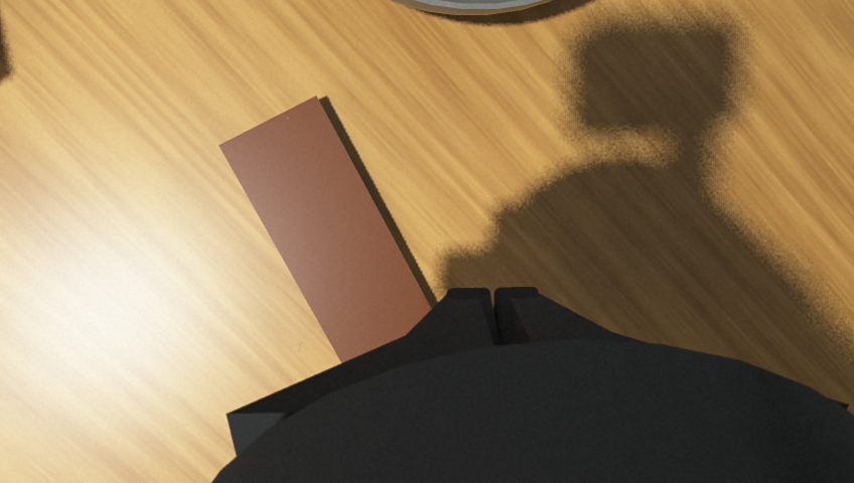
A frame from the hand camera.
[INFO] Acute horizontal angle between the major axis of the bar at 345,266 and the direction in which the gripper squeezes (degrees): 63 degrees
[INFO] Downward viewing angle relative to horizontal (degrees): 82 degrees
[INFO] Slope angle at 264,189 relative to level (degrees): 0 degrees
